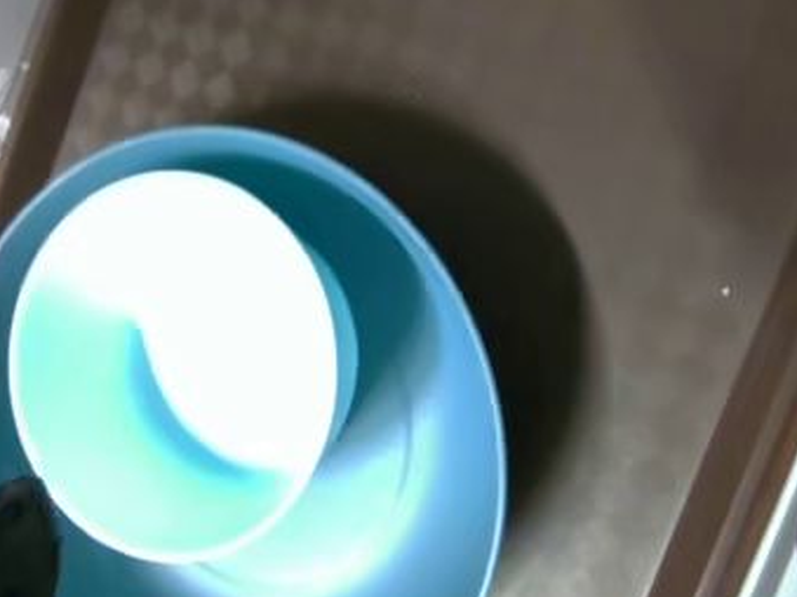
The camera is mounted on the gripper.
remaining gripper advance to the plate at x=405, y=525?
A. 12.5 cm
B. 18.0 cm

A

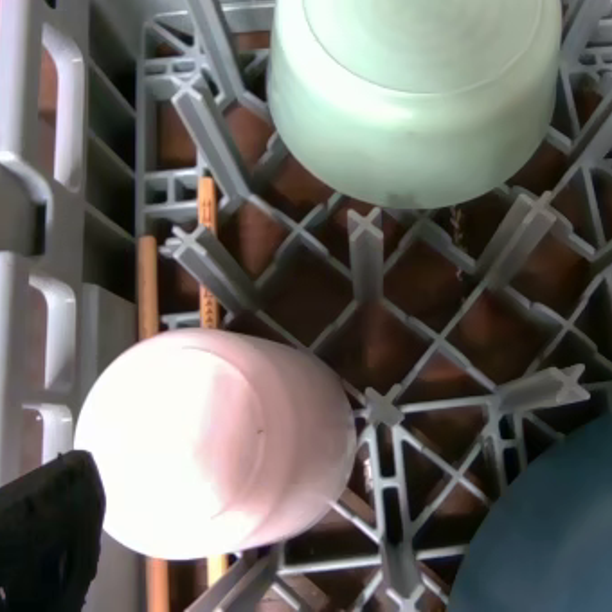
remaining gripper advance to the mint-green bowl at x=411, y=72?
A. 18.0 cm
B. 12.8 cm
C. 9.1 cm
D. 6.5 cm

B

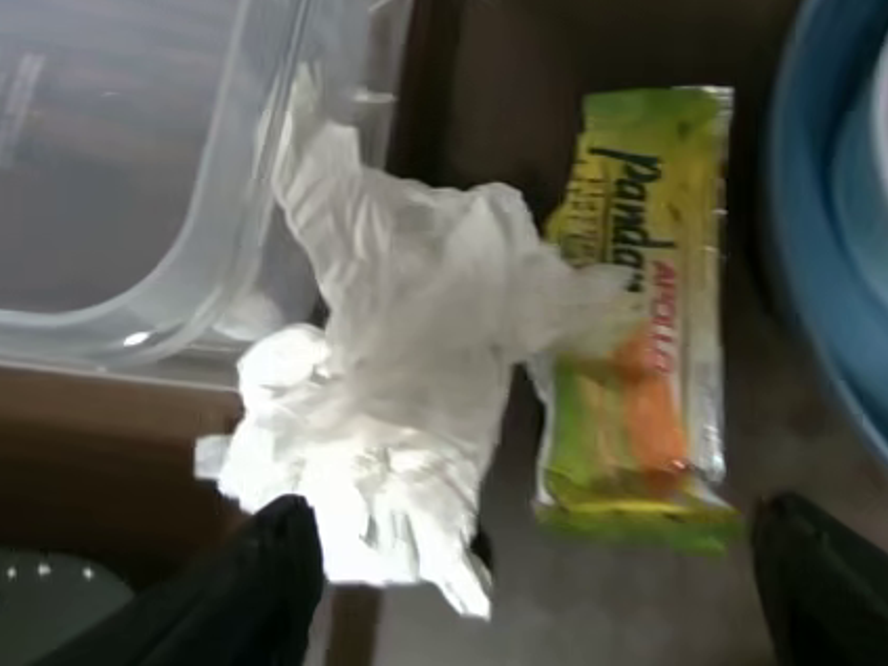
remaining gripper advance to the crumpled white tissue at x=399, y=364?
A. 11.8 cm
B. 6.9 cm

B

